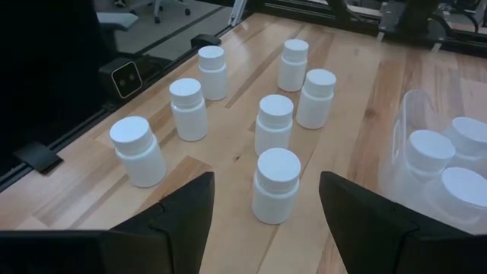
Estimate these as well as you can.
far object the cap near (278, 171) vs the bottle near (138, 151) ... bottle
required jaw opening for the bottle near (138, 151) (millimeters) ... 37
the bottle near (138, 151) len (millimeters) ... 77
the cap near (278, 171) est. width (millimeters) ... 34
